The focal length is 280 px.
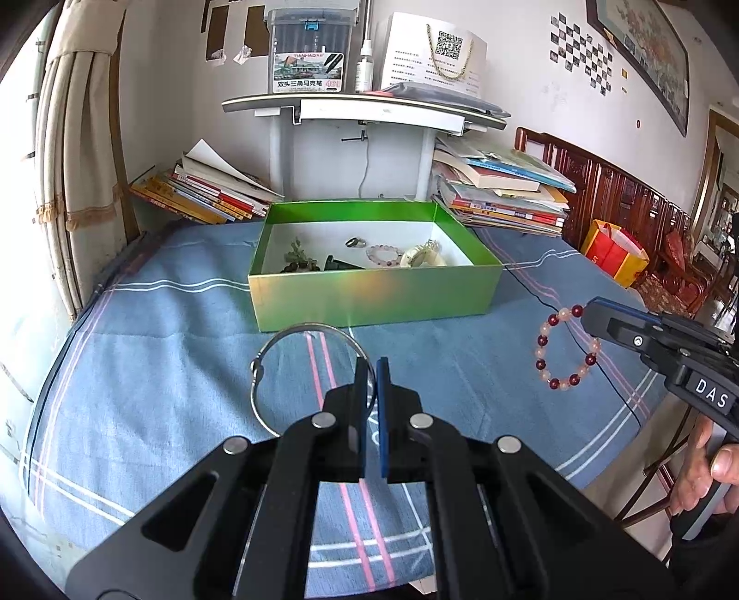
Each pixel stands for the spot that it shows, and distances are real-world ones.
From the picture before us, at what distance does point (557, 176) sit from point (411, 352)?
0.545 metres

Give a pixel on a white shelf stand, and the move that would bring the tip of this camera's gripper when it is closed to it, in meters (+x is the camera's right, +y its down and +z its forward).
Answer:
(365,116), offset (-0.005, -0.279, 0.208)

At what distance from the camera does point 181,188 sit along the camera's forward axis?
1.408ft

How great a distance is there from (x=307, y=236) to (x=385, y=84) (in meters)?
0.348

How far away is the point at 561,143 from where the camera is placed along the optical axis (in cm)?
70.4

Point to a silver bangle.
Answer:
[277,365]

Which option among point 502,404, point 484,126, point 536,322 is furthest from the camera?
point 484,126

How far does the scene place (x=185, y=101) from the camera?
433 mm

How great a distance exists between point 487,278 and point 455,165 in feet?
1.109

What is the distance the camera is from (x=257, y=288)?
25.5 centimetres

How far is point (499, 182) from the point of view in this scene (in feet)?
1.577

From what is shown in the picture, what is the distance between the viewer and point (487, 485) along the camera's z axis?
0.201 feet

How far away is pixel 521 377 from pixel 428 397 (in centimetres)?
11.1

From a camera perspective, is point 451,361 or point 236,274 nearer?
point 451,361

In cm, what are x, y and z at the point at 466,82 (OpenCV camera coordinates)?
(21.3, -45.8, 46.7)

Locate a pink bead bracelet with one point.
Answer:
[382, 254]

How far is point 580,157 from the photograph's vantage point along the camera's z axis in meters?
0.747

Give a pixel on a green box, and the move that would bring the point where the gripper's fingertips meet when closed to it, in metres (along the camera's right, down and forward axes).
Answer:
[374,296], offset (0.006, -0.032, 0.158)

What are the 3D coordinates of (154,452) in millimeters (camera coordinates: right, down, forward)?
(-182, 135, 160)

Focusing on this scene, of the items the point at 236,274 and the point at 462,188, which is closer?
the point at 236,274

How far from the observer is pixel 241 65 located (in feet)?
1.407
